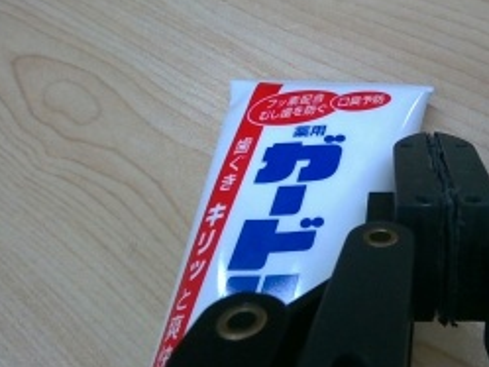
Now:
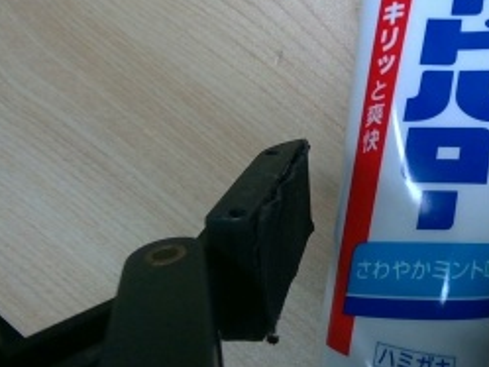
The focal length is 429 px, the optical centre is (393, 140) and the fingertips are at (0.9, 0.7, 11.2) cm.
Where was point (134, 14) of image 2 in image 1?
out of view
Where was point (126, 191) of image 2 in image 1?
out of view
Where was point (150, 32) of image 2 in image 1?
[4, 226]
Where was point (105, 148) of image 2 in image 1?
out of view
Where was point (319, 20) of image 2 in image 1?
[177, 211]
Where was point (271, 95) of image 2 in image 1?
[117, 290]
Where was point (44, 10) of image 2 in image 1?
out of view
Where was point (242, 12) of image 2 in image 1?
[104, 204]
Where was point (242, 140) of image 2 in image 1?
[75, 344]
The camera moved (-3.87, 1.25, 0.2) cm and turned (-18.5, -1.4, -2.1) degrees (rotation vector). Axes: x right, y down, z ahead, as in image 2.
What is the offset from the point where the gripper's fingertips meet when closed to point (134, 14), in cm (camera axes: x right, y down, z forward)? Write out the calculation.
Match in image 1: out of view, so can't triangulate
Depth ≈ 12.9 cm
Right of the camera = (x - centre x) × depth / focal length = (134 - 393) × 12.9 / 429 = -7.8 cm
Down from the camera = (y - centre y) × depth / focal length = (14 - 140) × 12.9 / 429 = -3.8 cm
Offset = (right, down, depth) - fingertips = (-7.8, -3.8, 12.9) - (0.9, 0.7, 11.2) = (-8.7, -4.5, 1.7) cm
Would the fingertips close on that exact spot? no
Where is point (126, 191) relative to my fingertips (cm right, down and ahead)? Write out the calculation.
Match in image 1: out of view, so can't triangulate
Depth ≈ 12.4 cm
Right of the camera = (x - centre x) × depth / focal length = (126 - 393) × 12.4 / 429 = -7.7 cm
Down from the camera = (y - centre y) × depth / focal length = (191 - 140) × 12.4 / 429 = 1.5 cm
Offset = (right, down, depth) - fingertips = (-7.7, 1.5, 12.4) - (0.9, 0.7, 11.2) = (-8.6, 0.8, 1.2) cm
Would the fingertips close on that exact spot? no
